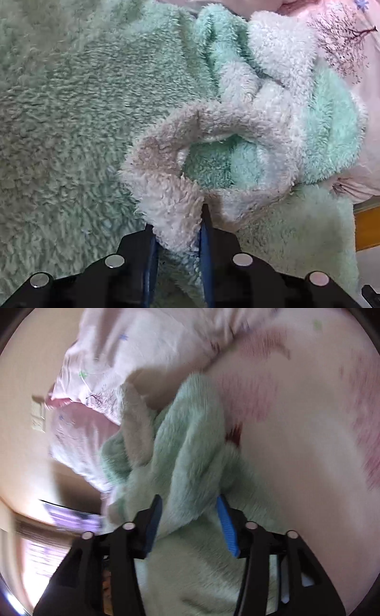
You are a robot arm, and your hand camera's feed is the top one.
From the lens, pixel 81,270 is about 9.3 centimeters away.
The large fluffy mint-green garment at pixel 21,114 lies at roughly 9.2 centimeters from the camera.
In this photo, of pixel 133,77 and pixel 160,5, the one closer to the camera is pixel 133,77.
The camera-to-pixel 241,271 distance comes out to 7.4 centimeters.
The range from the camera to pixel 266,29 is 21.2 centimeters.
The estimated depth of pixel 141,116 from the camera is 15.0 centimeters.
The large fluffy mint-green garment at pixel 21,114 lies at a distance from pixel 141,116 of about 7.3 centimeters.
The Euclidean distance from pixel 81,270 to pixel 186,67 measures 17.1 centimeters.
